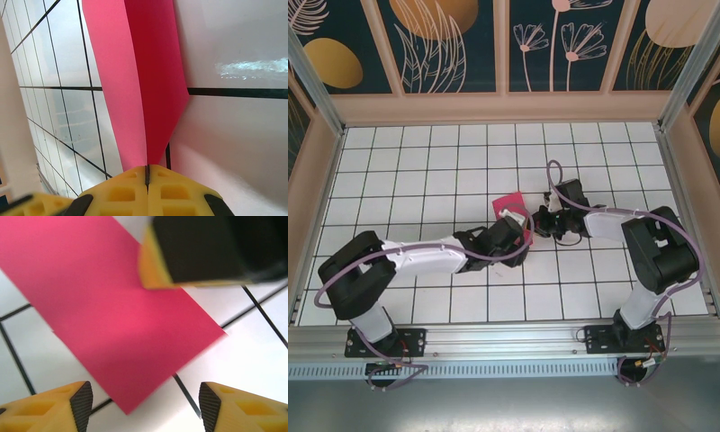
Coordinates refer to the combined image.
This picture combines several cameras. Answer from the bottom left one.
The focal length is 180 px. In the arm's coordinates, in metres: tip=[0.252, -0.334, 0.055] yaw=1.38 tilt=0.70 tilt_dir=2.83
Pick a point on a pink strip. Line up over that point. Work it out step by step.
Pink strip: at (121, 310)
Where the gripper would land: (139, 382)
Offset right in the image ~ -0.015 m
Offset up in the image ~ 0.058 m
Image right, in the arm's axes = (cos(yaw), sin(yaw)) = (cos(1.38), sin(1.38)) = (0.190, 0.982)
Image up, in the arm's axes = (-sin(yaw), cos(yaw)) = (-0.982, 0.190)
Move = offset right * image right + offset up * image up = -0.015 * (0.190, 0.982) + 0.058 * (-0.982, 0.190) = (-0.060, -0.004) m
Target = tip + move = (0.252, -0.334) + (-0.060, -0.004) = (0.192, -0.338) m
Length of the move = sqrt((-0.060)**2 + (-0.004)**2) = 0.060 m
Lined up before the move (within 0.02 m)? 0.060 >= 0.02, so no
